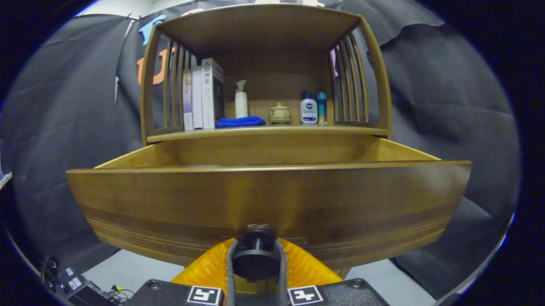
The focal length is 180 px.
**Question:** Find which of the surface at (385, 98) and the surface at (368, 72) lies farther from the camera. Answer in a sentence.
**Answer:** Of the surface at (385, 98) and the surface at (368, 72), the one with the larger depth is the surface at (368, 72).

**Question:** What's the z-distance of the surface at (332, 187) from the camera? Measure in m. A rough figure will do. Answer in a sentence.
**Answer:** From the look of it, the surface at (332, 187) is 0.13 metres from the camera.

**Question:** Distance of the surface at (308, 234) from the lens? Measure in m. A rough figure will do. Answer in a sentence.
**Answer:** The camera sees the surface at (308, 234) at a depth of 0.13 metres.

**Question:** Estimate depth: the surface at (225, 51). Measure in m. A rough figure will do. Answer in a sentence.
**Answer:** The z-distance from the camera to the surface at (225, 51) is 0.58 metres.

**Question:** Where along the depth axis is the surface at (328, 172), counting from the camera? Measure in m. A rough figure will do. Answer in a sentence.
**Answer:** From the look of it, the surface at (328, 172) is 0.12 metres from the camera.

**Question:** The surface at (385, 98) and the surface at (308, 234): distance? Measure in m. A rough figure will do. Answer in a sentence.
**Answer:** Measured point to point, the surface at (385, 98) and the surface at (308, 234) are 0.34 metres apart.

